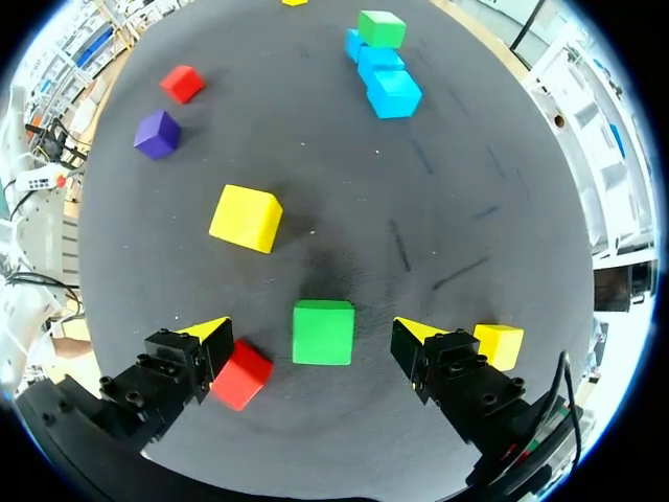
[INFO] the surface at [330, 200] depth: 5.6 inches.
[INFO] the surface at [362, 328] depth: 5.1 inches.
[INFO] the surface at [342, 388] depth: 4.9 inches.
